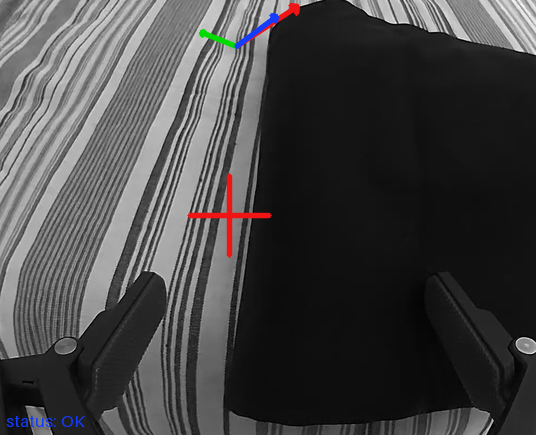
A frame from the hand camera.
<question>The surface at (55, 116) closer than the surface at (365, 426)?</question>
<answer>No</answer>
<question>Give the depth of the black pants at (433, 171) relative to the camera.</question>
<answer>127 millimetres</answer>
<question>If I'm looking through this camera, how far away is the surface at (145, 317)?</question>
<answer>110 millimetres</answer>
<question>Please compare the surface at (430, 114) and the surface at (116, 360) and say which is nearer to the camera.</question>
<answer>The surface at (116, 360)</answer>
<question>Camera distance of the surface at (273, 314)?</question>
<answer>114 millimetres</answer>
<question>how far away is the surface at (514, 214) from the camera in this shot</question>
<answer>115 millimetres</answer>
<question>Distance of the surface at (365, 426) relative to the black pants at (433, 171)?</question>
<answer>118 millimetres</answer>
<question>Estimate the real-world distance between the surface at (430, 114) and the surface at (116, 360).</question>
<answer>159 millimetres</answer>
